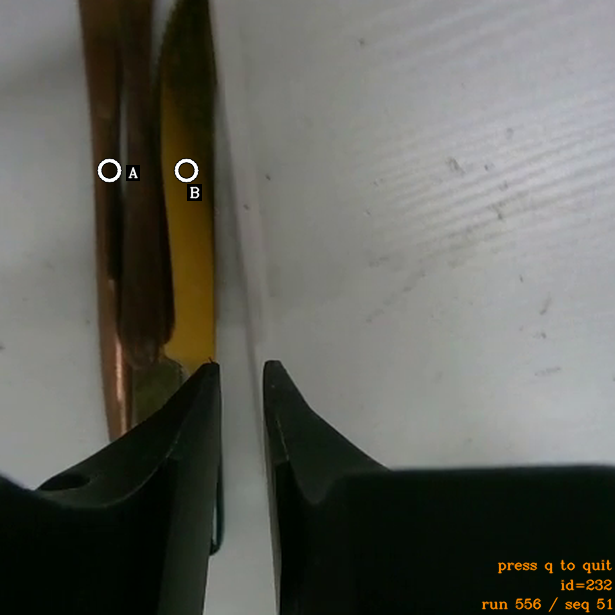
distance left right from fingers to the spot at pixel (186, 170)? My estimate is 0.5 inches to the left.
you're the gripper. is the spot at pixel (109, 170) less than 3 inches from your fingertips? yep
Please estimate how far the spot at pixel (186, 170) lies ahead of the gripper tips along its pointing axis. 1.3 inches.
